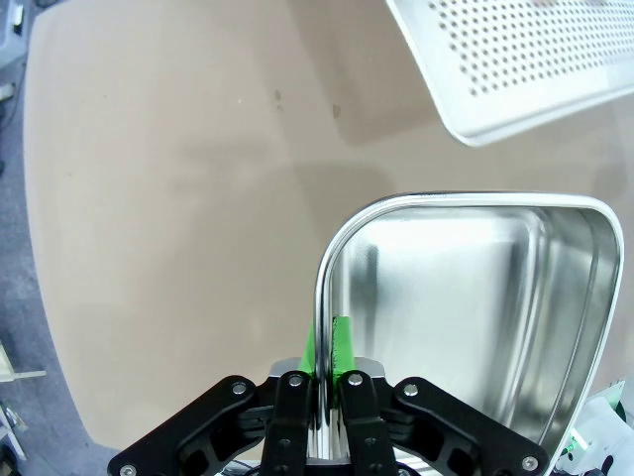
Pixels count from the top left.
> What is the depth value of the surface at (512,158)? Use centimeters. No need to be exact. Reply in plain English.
The surface at (512,158) sits about 35 centimeters away.
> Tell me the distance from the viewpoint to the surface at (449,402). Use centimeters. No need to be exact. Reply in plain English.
9 centimeters.
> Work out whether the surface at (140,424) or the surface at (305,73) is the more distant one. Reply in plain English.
The surface at (140,424) sits farther back.
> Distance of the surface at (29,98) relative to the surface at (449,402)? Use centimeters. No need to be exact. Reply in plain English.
It's about 50 centimeters.
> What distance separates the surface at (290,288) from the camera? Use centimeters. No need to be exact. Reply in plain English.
Estimated at 36 centimeters.
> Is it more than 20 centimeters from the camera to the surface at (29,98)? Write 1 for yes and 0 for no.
1
